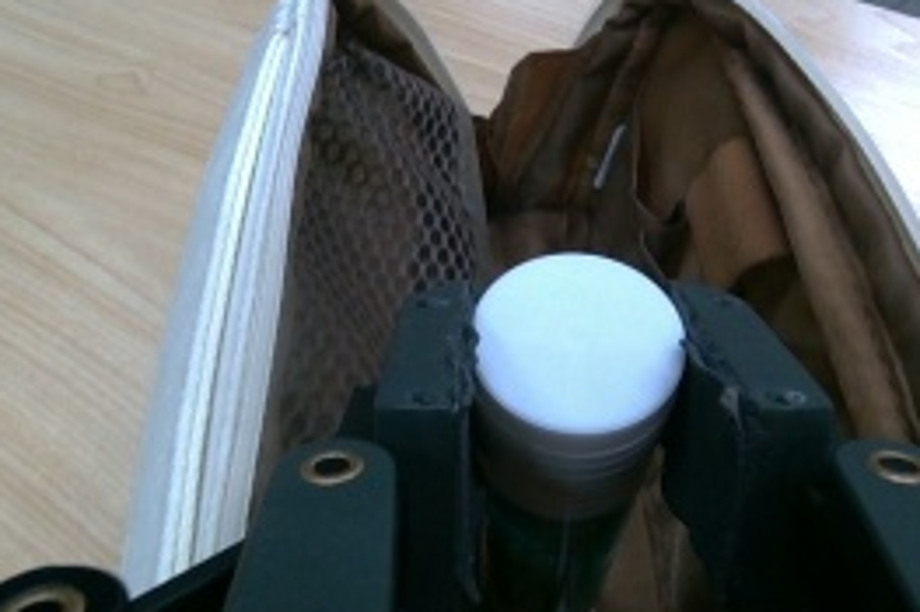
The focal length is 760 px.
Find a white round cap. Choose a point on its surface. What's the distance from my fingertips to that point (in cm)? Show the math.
Where the fingertips would meet: at (565, 344), depth ≈ 11.2 cm
White round cap: at (578, 340), depth ≈ 9.2 cm
Forward = object depth − fingertip depth = 9.2 − 11.2 = -2.0 cm
Right of the fingertips ≈ 0.0 cm
Down from the fingertips ≈ -0.2 cm
Distance = √(forward² + right² + down²) = √((-2.0)² + 0.0² + (-0.2)²) = 2.0 cm
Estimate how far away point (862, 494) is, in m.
0.066
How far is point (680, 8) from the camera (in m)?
0.163
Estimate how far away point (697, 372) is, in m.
0.084
